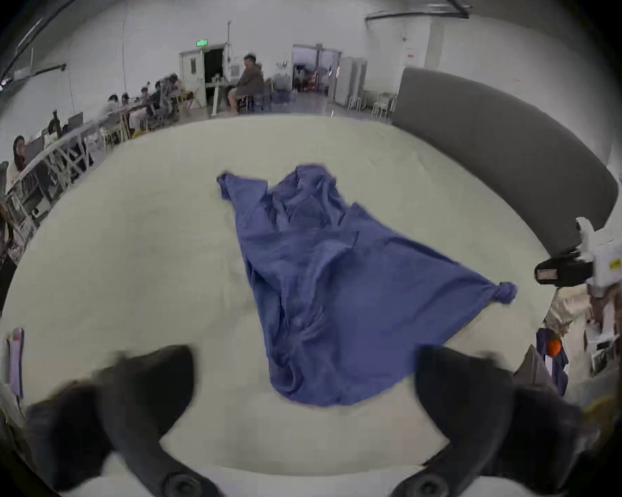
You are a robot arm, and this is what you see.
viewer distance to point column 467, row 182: 0.641 m
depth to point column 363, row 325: 0.208 m
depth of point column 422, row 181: 0.528 m
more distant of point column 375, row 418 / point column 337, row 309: Point column 337, row 309
